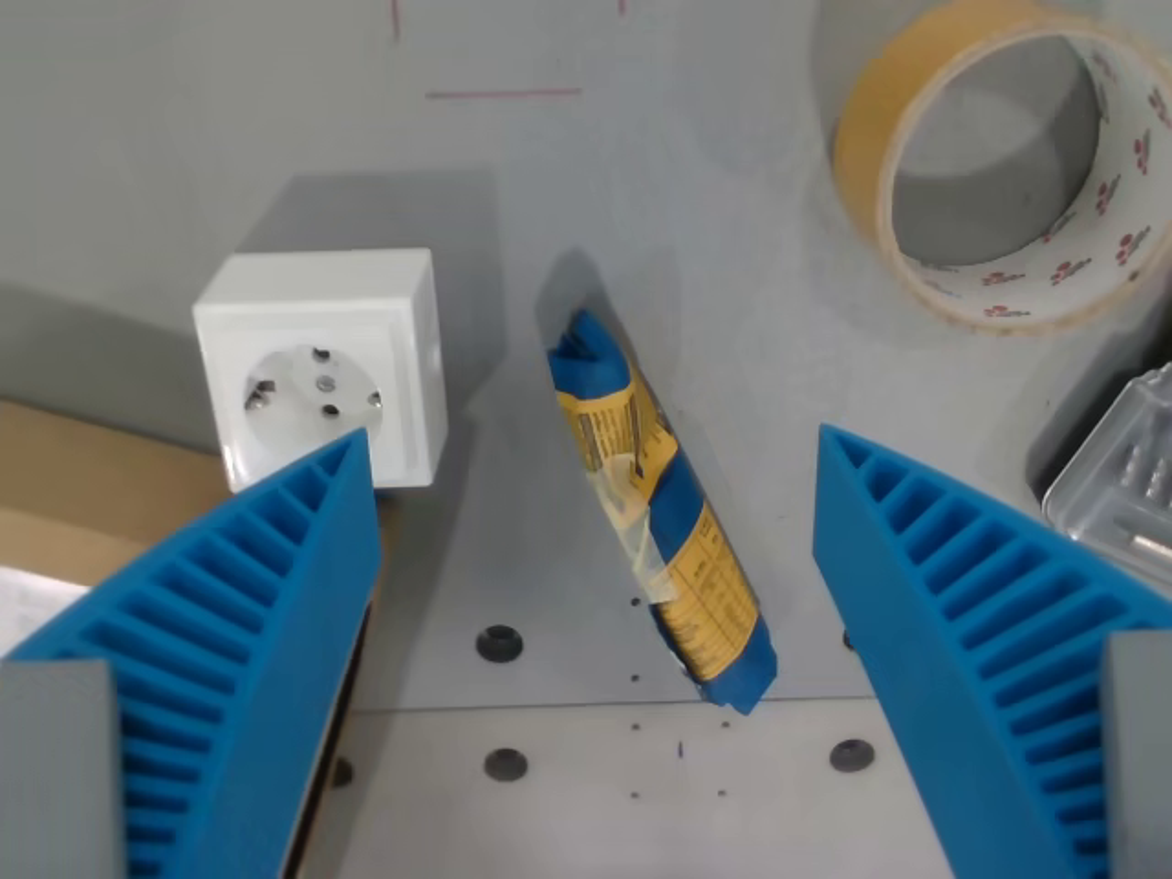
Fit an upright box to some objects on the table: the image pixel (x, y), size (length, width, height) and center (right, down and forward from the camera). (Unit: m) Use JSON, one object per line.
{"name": "white power socket", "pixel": [303, 352], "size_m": [0.064, 0.060, 0.047], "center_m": [-0.077, -0.024, 0.340]}
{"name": "blue yellow wrapped package", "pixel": [702, 603], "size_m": [0.148, 0.031, 0.037], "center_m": [0.027, 0.026, 0.374]}

